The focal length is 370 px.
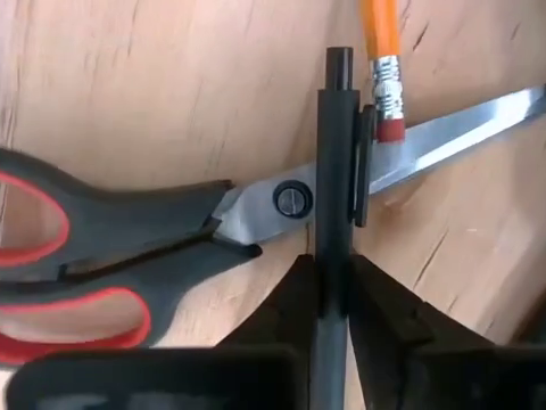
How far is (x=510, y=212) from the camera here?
0.326 feet

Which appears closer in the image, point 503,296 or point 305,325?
point 305,325

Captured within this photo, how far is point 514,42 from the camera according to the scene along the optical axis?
3.52 inches

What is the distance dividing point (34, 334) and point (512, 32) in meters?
0.177

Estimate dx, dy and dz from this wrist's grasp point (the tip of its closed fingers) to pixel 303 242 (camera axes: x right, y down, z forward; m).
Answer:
(-0.010, -0.008, 0.003)

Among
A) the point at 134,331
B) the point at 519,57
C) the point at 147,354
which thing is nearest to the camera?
the point at 147,354

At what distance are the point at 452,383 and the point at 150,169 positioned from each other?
0.097 m

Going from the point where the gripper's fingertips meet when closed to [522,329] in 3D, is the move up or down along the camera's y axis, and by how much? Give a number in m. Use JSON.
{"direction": "down", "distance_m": 0.019}

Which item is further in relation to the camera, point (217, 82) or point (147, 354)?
point (217, 82)

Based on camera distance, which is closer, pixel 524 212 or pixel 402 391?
pixel 402 391

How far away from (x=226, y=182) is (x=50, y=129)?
0.188ft

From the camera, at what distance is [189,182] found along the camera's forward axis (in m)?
0.113

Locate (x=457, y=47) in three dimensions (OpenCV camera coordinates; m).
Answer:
(0.048, -0.041, 0.092)

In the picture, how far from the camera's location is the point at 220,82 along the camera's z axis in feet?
0.343

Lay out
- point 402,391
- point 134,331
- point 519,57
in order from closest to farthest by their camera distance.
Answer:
point 402,391 < point 519,57 < point 134,331

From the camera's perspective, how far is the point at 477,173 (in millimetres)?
99

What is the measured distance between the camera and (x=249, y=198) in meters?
0.102

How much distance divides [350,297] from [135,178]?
0.072 metres

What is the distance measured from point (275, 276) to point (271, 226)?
0.021 meters

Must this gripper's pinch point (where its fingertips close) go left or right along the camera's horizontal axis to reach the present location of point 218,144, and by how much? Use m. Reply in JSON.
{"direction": "left", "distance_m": 0.035}

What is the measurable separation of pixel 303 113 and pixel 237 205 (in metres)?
0.031

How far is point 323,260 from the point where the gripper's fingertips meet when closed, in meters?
0.012

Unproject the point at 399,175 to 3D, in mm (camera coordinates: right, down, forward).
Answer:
(33, -8, 95)

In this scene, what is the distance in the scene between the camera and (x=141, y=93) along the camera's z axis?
4.29 inches

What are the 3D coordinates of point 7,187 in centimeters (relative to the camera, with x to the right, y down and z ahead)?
(-8.3, -0.6, 12.3)

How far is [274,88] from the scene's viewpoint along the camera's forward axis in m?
0.102

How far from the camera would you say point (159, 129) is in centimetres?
11.1
